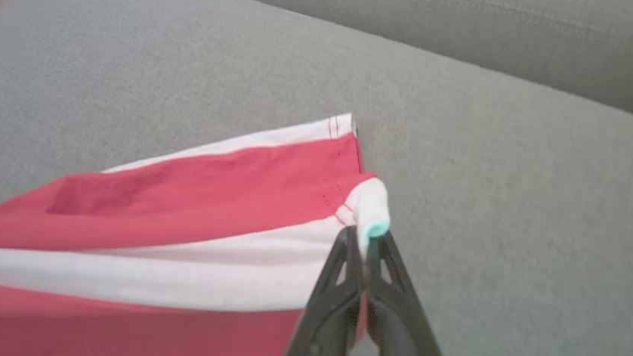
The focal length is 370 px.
Question: Checking: how far is the spot at x=530, y=323 from my camera right now, in mm?
Answer: 199

Question: For this image, determine the depth of the spot at x=206, y=129. [mm]
Answer: 330

Question: Does the spot at x=149, y=164 fall at a range of less than 700mm from the camera?
Answer: yes

Question: Let me know the depth of the spot at x=178, y=64. [mm]
Answer: 384

Question: For this photo, is the spot at x=316, y=199 or the spot at x=220, y=32 closer to the camera?
Answer: spot at x=316, y=199

Question: What's the camera depth reading for the spot at x=223, y=36, in mm?
Answer: 395

